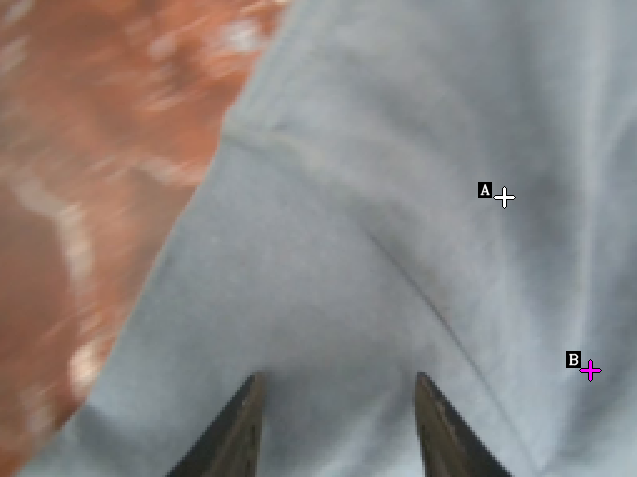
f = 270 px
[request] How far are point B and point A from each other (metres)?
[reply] 0.08 metres
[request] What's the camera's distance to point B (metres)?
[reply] 0.10 metres
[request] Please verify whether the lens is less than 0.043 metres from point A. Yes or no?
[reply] no
